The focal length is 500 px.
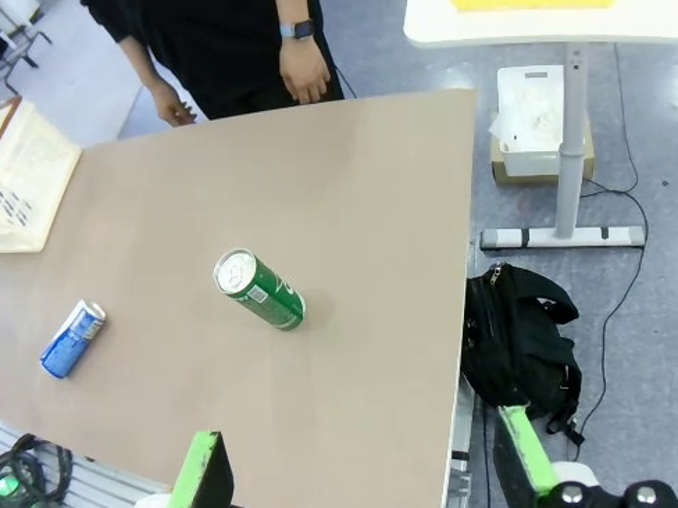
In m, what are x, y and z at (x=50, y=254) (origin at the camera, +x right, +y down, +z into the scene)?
(-0.580, -0.001, 0.891)

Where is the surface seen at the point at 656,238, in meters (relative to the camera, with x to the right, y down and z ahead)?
(0.988, -0.055, 1.344)

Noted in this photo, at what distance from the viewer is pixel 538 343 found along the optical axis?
1.030 m

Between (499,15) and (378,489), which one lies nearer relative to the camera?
(378,489)

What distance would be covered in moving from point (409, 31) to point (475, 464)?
3.553 ft

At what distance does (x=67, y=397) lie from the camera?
2.362 feet

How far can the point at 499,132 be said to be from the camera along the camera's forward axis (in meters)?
1.501

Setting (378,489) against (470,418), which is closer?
(378,489)

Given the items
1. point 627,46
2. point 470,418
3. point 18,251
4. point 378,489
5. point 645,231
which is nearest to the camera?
point 378,489

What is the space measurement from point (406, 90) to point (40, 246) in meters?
1.521

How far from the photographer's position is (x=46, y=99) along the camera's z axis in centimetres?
332.8

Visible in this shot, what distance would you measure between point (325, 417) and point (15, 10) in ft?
21.358

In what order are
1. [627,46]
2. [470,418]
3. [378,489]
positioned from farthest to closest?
[627,46]
[470,418]
[378,489]

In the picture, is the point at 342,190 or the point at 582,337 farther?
the point at 582,337

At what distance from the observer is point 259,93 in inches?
40.75

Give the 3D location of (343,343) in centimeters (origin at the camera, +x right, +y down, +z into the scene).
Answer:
(0.5, 10.8, 59.7)

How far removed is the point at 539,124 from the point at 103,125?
245.6cm

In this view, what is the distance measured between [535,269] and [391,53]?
119.8 centimetres

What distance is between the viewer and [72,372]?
0.739 metres

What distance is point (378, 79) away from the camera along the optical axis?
6.689ft

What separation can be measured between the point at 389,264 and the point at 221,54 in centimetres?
58.5

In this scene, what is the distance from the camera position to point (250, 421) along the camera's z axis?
0.594 metres

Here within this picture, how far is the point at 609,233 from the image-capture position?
1.384 m
